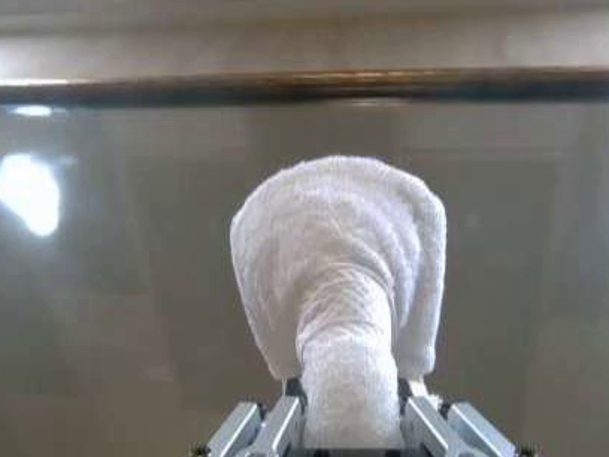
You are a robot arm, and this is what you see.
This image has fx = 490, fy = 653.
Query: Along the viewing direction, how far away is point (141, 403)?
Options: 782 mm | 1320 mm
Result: 1320 mm
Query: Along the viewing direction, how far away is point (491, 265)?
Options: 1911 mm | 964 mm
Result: 964 mm
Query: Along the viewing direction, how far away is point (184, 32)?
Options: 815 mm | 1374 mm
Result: 815 mm
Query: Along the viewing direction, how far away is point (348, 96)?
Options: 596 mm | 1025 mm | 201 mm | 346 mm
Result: 596 mm
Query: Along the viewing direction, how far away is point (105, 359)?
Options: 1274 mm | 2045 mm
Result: 1274 mm
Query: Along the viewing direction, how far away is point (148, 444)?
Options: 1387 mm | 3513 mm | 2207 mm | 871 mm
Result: 1387 mm
